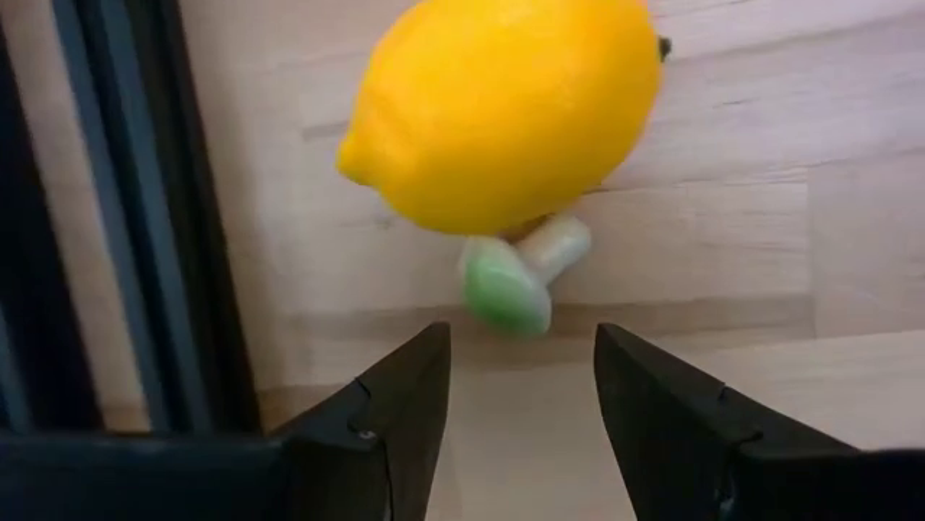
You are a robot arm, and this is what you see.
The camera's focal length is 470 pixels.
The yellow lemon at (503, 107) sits 6 centimetres from the gripper's fingertips.
